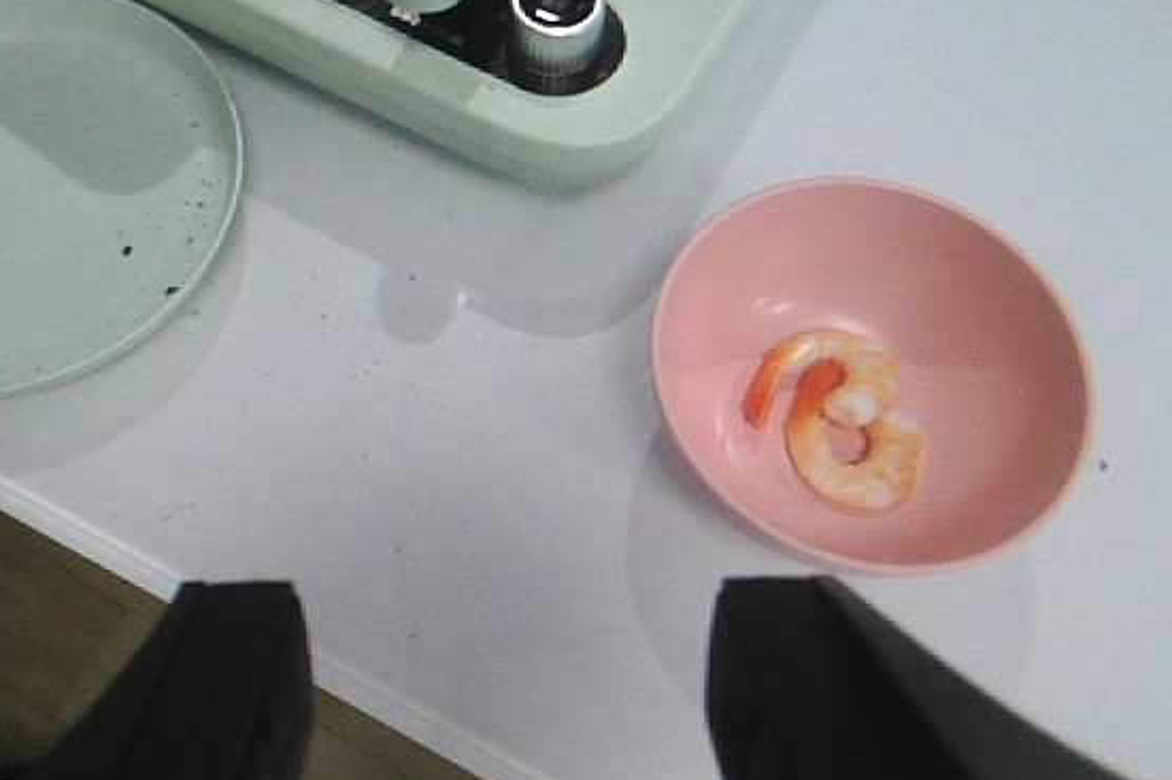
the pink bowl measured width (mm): 132
